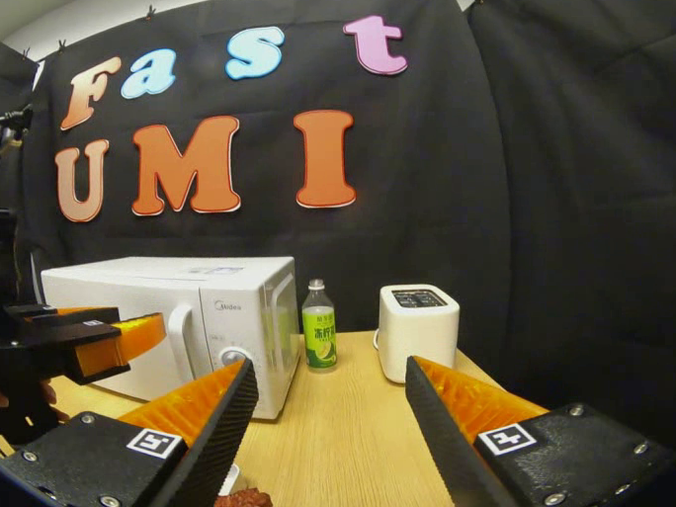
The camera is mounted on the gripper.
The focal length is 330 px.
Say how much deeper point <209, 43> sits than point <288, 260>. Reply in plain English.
It's 16.2 cm farther away.
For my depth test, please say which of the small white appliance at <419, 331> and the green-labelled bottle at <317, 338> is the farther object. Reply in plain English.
The green-labelled bottle is deeper.
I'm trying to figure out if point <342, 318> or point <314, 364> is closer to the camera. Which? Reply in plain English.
The closer one is point <314, 364>.
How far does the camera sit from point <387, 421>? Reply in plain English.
39.7 cm, roughly.
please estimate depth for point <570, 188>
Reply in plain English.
Point <570, 188> sits about 61.1 cm away.
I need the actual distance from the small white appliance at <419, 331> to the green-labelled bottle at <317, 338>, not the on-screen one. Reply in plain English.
The distance is about 19.2 cm.
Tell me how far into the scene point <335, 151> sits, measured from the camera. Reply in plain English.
Estimated at 76.1 cm.
